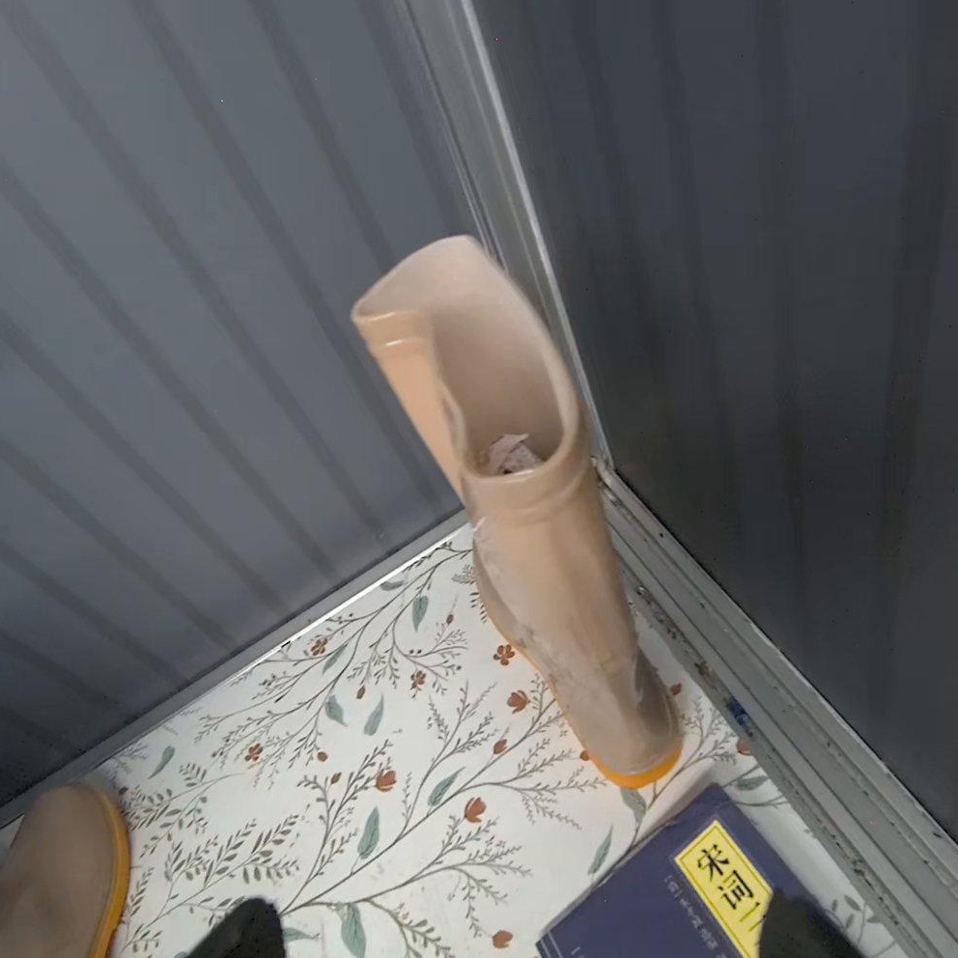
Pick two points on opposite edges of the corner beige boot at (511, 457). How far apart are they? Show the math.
Actual size ≈ 28.1 cm
Opposite edges: (417, 252), (658, 778)
Apparent size = √((658 - 417)² + (778 - 252)²) = 579 px
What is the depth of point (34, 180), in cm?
36.2
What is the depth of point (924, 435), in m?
0.211
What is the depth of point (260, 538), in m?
0.550
